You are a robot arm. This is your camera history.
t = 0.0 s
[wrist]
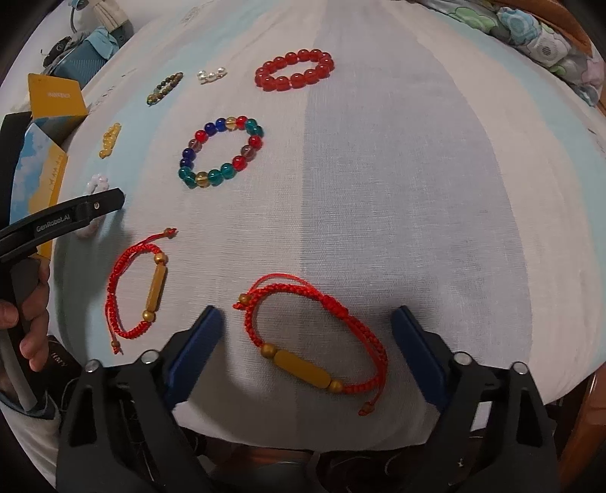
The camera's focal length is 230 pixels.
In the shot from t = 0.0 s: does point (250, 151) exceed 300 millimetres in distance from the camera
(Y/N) N.
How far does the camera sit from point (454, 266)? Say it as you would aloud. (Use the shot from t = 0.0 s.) One hundred eleven millimetres.
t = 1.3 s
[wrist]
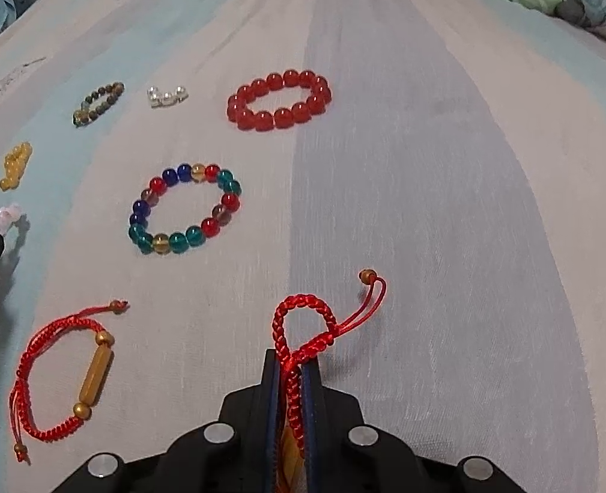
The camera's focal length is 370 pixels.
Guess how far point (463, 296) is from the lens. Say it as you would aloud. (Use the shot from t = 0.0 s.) One hundred five millimetres.
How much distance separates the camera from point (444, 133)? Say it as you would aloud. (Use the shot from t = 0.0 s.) One hundred forty millimetres.
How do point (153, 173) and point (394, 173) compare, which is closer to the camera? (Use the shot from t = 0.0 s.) Point (394, 173).
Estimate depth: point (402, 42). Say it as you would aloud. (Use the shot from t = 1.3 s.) Three hundred forty-two millimetres.
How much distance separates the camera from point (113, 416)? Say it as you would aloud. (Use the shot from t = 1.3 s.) One hundred thirty-eight millimetres.
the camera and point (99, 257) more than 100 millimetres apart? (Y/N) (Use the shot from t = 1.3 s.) Y.
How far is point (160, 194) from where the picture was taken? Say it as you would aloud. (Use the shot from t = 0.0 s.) One hundred forty-eight millimetres.
